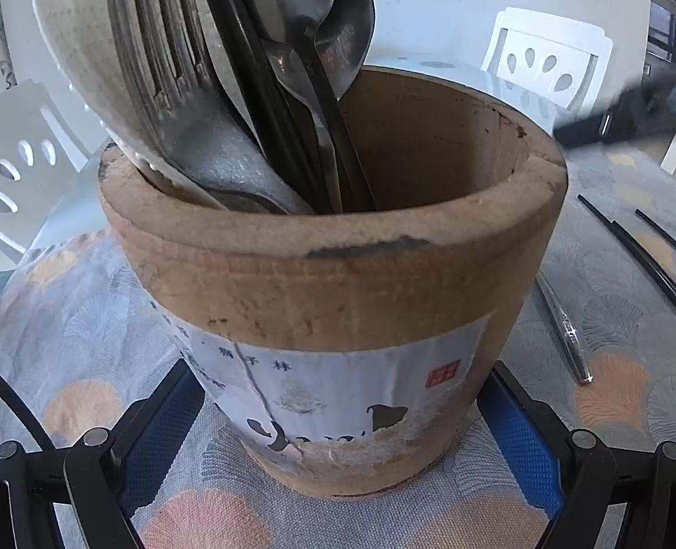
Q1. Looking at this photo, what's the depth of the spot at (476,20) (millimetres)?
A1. 778 mm

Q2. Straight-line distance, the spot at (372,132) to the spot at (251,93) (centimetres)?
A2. 4.6 cm

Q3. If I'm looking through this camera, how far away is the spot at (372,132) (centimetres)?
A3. 10.0 cm

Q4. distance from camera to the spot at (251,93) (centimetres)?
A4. 6.4 cm

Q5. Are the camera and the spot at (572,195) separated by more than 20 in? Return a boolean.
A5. false

